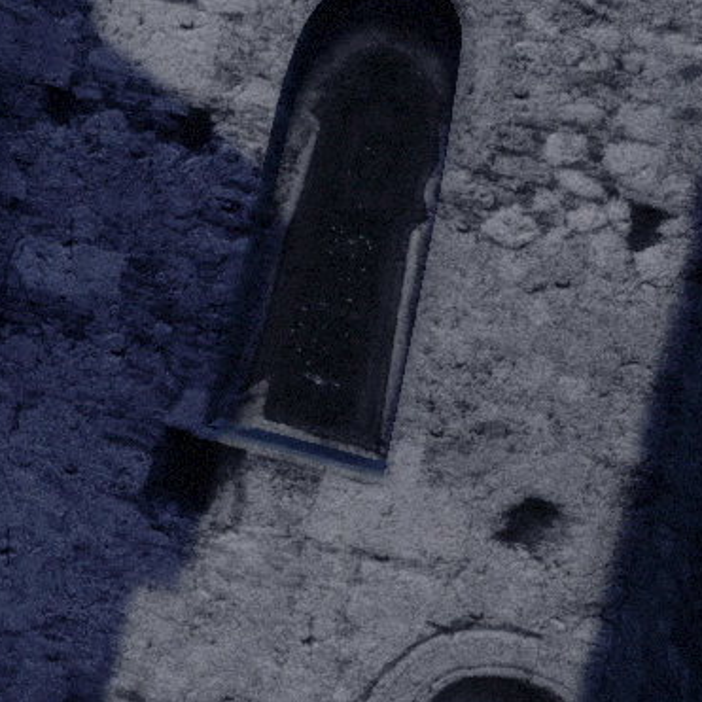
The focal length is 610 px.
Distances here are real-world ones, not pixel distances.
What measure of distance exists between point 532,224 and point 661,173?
0.67 m

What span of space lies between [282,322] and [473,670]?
7.07ft

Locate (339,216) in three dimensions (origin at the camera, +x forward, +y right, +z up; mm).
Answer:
(3470, -64, 784)

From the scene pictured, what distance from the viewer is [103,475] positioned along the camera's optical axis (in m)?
3.39

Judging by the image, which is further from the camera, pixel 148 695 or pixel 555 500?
pixel 148 695

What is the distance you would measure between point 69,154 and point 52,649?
278 centimetres

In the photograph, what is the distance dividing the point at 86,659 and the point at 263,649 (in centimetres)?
103

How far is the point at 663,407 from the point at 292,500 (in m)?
1.97

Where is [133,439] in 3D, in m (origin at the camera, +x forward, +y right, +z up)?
(3.36, -1.20, -0.48)

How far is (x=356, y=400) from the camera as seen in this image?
3556mm

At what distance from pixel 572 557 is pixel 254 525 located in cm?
168

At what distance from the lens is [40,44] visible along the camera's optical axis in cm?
323

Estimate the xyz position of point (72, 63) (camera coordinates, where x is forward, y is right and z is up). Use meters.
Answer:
(3.22, -1.51, 1.56)

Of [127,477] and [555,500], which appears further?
[127,477]

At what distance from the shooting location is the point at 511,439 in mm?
3153

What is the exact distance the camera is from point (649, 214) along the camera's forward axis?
9.83 feet

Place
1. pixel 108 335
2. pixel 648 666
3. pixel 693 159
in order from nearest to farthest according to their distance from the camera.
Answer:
1. pixel 648 666
2. pixel 693 159
3. pixel 108 335

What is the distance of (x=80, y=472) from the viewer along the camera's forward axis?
3.40 meters

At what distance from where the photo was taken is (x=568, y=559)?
3175 millimetres

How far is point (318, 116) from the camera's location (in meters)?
3.43

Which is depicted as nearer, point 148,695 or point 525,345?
point 525,345

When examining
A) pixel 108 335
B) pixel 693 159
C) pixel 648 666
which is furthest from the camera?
pixel 108 335

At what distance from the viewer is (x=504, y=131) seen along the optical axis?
303 cm
